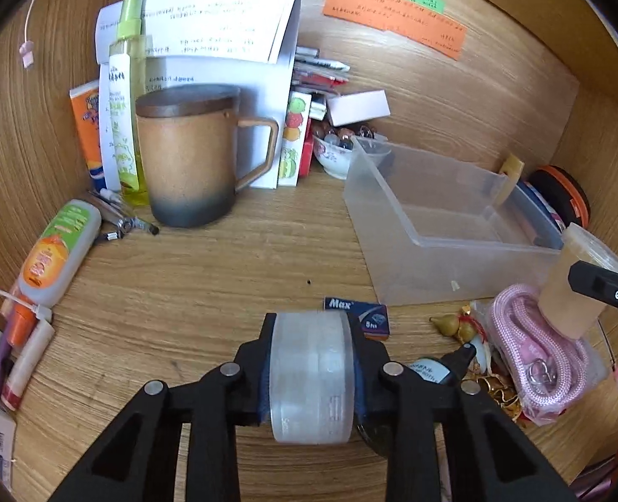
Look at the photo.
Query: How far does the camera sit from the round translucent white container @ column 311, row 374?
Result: Around 7.9 cm.
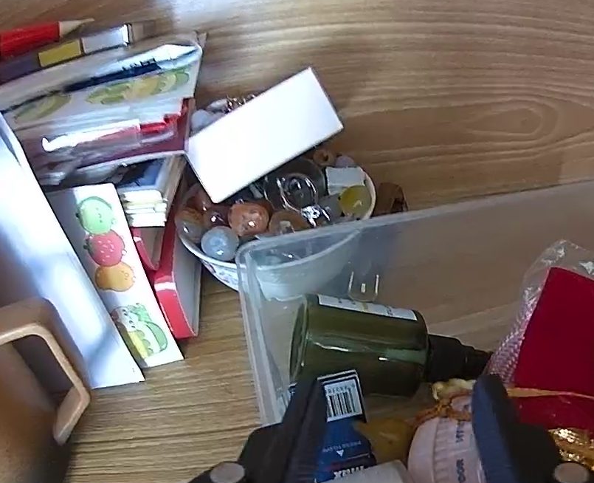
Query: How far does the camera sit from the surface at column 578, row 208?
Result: Around 19.8 cm.
